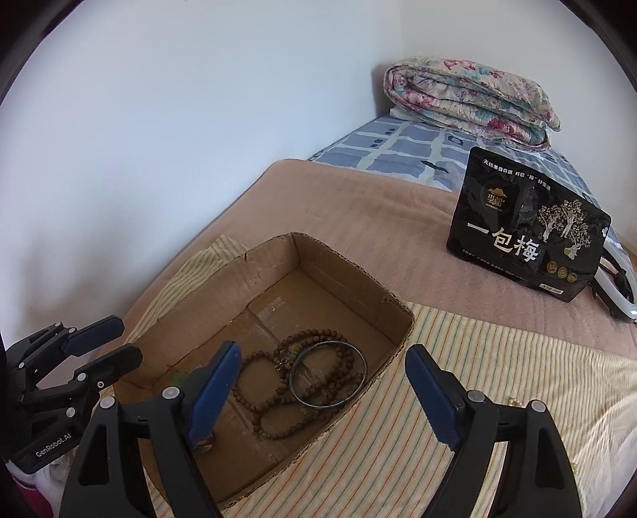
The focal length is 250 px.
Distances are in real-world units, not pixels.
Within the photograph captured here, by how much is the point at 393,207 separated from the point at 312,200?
0.140 meters

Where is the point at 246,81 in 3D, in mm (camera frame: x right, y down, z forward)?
(-143, -376, 345)

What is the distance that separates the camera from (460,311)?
0.821 ft

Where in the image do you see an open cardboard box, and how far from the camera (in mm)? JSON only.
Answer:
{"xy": [394, 315], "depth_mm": 205}

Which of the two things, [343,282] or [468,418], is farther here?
[343,282]

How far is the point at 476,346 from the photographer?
219 mm

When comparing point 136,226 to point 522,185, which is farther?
point 136,226

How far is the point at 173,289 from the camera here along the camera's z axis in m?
0.308

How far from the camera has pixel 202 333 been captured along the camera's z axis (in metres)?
0.245

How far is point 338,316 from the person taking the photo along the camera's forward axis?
0.842 feet

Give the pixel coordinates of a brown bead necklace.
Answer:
(275, 403)

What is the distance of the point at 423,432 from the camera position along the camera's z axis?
17.4 centimetres

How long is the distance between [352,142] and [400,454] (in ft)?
2.495

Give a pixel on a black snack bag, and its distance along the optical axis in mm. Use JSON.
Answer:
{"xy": [526, 247], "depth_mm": 232}

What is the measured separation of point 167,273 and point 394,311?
34.0cm

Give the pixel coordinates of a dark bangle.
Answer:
[329,375]

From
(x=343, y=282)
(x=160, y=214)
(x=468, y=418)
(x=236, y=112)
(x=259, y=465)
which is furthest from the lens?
(x=236, y=112)

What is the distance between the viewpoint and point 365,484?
0.497ft

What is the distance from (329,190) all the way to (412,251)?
20.3 cm

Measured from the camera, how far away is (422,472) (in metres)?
0.149

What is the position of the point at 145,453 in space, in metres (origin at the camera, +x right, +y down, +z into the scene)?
(-0.175, 0.176, 0.148)
